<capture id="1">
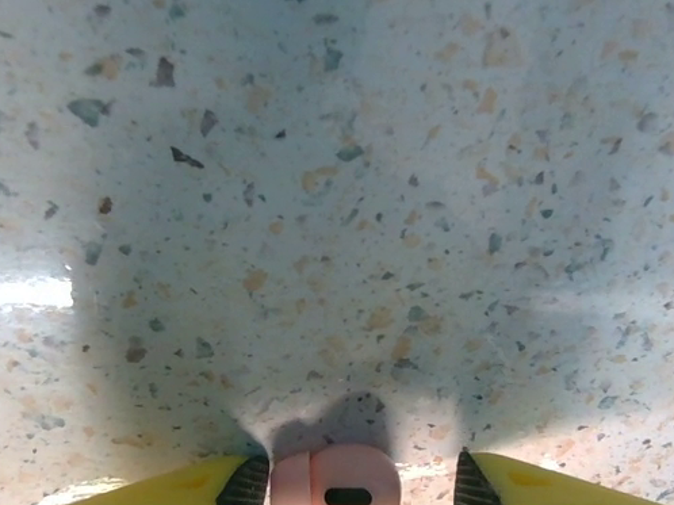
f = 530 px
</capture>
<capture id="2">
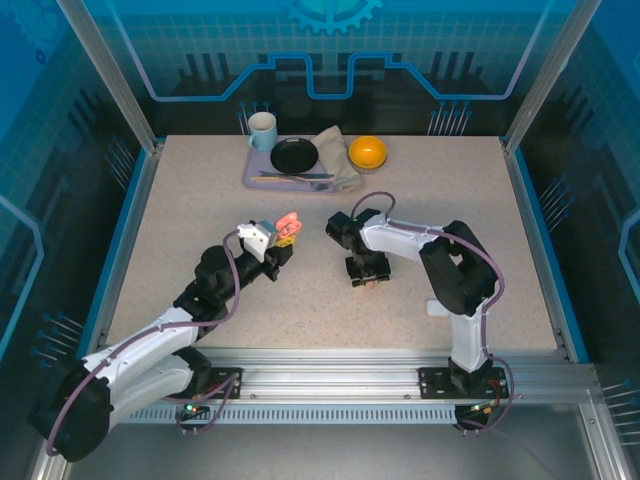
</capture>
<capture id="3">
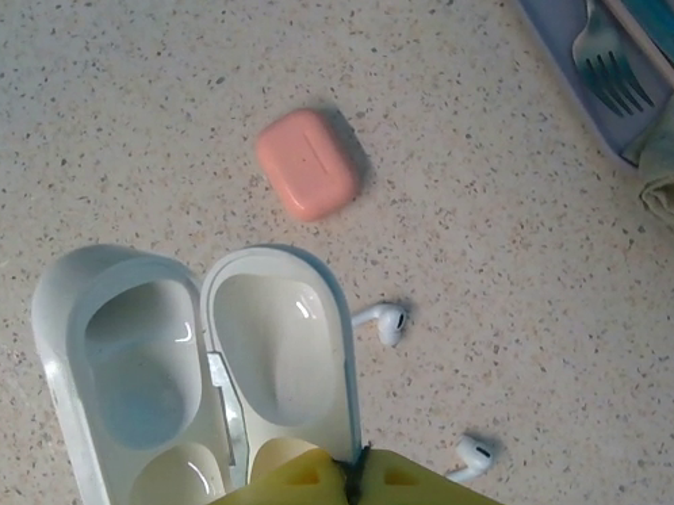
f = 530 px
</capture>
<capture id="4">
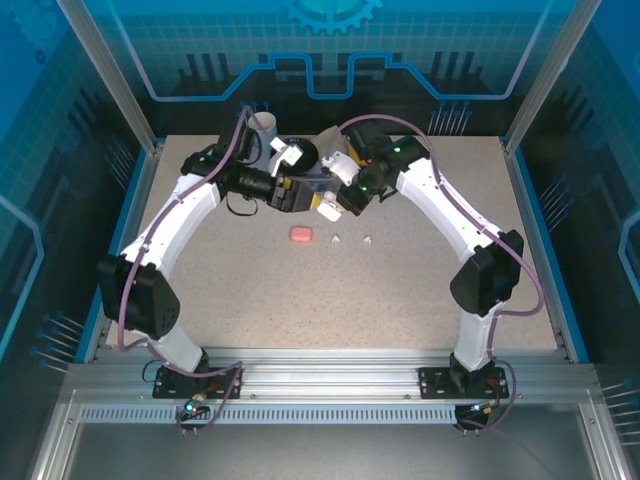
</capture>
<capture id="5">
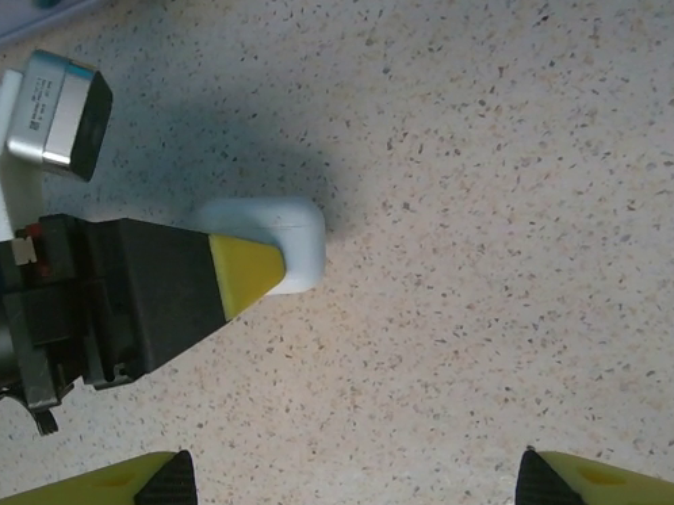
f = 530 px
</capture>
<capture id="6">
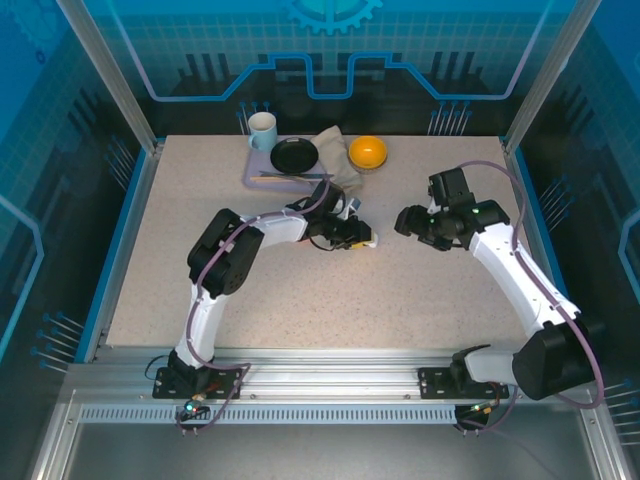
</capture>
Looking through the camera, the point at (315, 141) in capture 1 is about 69 millimetres away.
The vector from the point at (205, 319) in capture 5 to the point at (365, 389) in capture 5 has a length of 104 millimetres.
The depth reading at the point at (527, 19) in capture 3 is 302 millimetres.
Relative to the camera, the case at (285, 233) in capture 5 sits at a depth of 236 millimetres.
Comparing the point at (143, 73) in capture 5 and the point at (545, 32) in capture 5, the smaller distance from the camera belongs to the point at (545, 32) in capture 5.
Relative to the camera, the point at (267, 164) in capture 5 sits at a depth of 294 millimetres.
